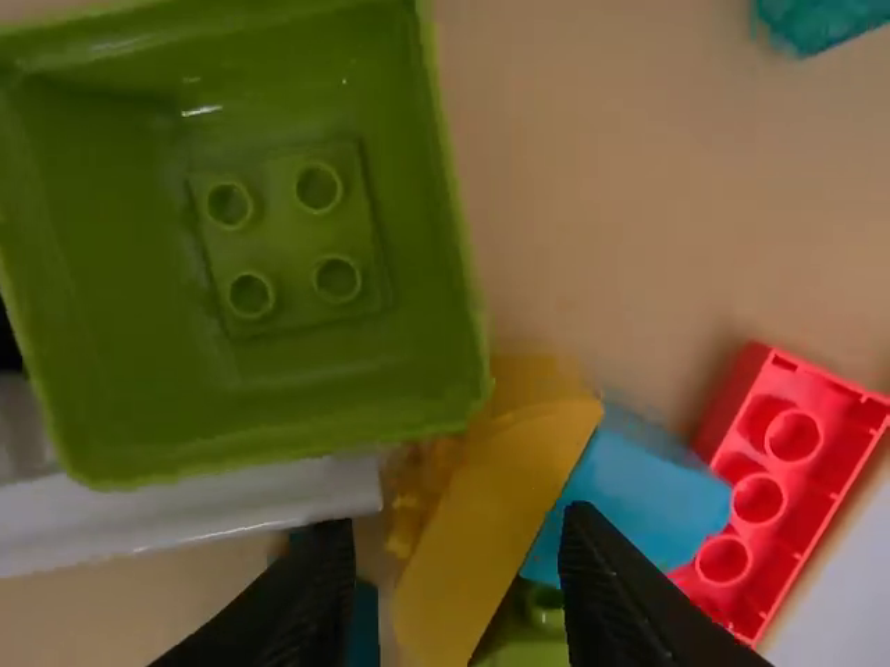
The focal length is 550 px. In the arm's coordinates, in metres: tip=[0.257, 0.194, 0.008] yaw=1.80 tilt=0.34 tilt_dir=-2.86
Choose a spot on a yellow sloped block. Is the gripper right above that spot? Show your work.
Yellow sloped block: at (480, 535)
Spot straight below the gripper: (460, 523)
Error right in the picture: about 0.004 m
Error up in the picture: about -0.003 m
Picture right, in the arm's axes = (cos(yaw), sin(yaw)) = (cos(1.80), sin(1.80)) = (-0.227, 0.974)
Picture up, in the arm's axes = (-sin(yaw), cos(yaw)) = (-0.974, -0.227)
Move = error right * picture right + error up * picture up = 0.004 * (-0.227, 0.974) + (-0.003) * (-0.974, -0.227) = (0.002, 0.005) m
Goal = tip + move = (0.257, 0.194) + (0.002, 0.005) = (0.259, 0.199) m
Distance to move = sqrt(0.002^2 + 0.005^2) = 0.005 m
Lined up (within 0.02 m)? 0.005 < 0.02, so yes
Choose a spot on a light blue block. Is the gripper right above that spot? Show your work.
Light blue block: at (638, 485)
Spot straight below the gripper: (460, 523)
Error right in the picture: about 0.033 m
Error up in the picture: about 0.007 m
Picture right, in the arm's axes = (cos(yaw), sin(yaw)) = (cos(1.80), sin(1.80)) = (-0.227, 0.974)
Picture up, in the arm's axes = (-sin(yaw), cos(yaw)) = (-0.974, -0.227)
Move = error right * picture right + error up * picture up = 0.033 * (-0.227, 0.974) + 0.007 * (-0.974, -0.227) = (-0.014, 0.031) m
Goal = tip + move = (0.257, 0.194) + (-0.014, 0.031) = (0.243, 0.225) m
Distance to move = sqrt((-0.014)^2 + 0.031^2) = 0.034 m
Lined up (within 0.02 m)? 0.034 >= 0.02, so no
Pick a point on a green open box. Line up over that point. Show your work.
Green open box: at (251, 280)
Spot straight below the gripper: (460, 523)
Error right in the picture: about -0.042 m
Error up in the picture: about 0.045 m
Picture right, in the arm's axes = (cos(yaw), sin(yaw)) = (cos(1.80), sin(1.80)) = (-0.227, 0.974)
Picture up, in the arm's axes = (-sin(yaw), cos(yaw)) = (-0.974, -0.227)
Move = error right * picture right + error up * picture up = -0.042 * (-0.227, 0.974) + 0.045 * (-0.974, -0.227) = (-0.034, -0.051) m
Goal = tip + move = (0.257, 0.194) + (-0.034, -0.051) = (0.223, 0.143) m
Distance to move = sqrt((-0.034)^2 + (-0.051)^2) = 0.061 m
Lined up before the move (within 0.02 m)? 0.061 >= 0.02, so no
